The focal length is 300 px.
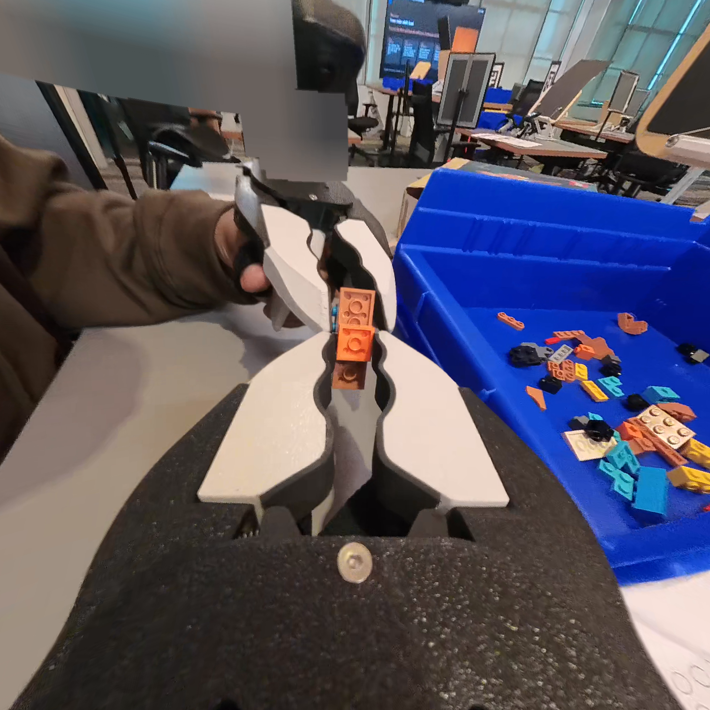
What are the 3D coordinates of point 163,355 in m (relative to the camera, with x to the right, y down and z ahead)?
(-0.170, 0.001, 0.264)

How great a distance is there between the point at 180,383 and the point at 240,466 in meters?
0.210

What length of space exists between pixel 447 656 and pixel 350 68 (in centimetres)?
23.5

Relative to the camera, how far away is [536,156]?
2033mm

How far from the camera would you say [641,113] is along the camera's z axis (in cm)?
402.1

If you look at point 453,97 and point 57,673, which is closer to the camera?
point 57,673

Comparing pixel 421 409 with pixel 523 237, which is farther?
pixel 523 237

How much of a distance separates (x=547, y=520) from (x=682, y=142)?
0.539 m

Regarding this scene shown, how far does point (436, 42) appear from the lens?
4.879 metres

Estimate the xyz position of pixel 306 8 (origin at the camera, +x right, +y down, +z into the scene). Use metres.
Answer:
(-0.023, -0.163, 0.140)

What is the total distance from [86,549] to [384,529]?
0.161 m

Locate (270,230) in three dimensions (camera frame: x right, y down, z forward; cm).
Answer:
(-4.5, -6.7, 16.1)

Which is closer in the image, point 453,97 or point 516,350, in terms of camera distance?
point 516,350

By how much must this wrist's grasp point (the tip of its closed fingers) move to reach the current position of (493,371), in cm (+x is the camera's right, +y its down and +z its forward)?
(6.3, 1.6, -0.9)

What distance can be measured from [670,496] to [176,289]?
15.24 inches

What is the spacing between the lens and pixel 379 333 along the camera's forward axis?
0.125m

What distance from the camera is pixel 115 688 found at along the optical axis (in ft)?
0.123

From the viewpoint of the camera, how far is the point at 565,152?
2.015 m

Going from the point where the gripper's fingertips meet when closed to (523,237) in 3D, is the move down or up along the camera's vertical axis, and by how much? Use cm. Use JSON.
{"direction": "up", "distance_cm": 8.4}

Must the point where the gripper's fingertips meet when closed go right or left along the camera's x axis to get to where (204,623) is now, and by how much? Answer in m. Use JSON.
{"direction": "left", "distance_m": 0.021}

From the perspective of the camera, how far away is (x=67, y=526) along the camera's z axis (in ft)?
0.545

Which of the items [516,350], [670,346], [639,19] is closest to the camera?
[516,350]

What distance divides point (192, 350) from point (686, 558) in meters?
0.310

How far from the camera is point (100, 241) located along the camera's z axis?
0.262 meters

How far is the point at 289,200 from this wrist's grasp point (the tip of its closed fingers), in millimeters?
104

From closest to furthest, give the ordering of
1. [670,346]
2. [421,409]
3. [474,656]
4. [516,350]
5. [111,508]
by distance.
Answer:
[474,656], [421,409], [111,508], [516,350], [670,346]

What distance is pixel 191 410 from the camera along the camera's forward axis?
0.226 metres
